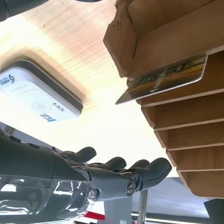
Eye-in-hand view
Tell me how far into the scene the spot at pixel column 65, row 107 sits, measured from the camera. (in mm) 325 millimeters
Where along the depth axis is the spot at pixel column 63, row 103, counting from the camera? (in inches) 12.6 inches
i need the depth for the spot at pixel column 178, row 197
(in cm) 436.7 centimeters
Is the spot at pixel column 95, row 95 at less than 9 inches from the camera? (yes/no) No
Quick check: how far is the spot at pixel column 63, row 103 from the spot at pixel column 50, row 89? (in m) 0.032 meters
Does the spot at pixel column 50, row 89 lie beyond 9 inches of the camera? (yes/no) Yes
